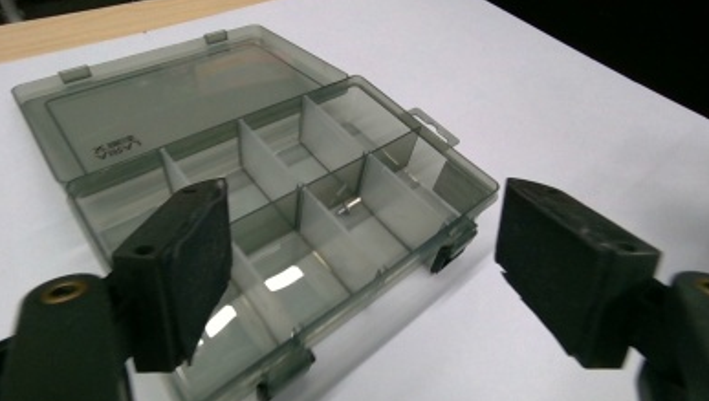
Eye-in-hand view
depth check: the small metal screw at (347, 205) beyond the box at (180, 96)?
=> no
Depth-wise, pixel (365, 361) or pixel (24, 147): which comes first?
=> pixel (365, 361)
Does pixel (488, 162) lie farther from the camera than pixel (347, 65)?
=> no
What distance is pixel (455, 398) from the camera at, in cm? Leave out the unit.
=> 19.5
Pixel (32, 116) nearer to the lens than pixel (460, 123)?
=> yes
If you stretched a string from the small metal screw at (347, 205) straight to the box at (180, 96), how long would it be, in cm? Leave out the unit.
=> 15.7
